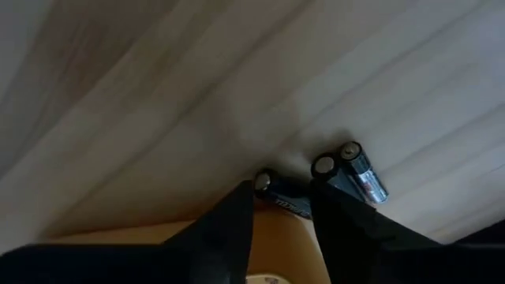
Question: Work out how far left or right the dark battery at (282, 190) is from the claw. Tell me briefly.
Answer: Around 0.2 centimeters right.

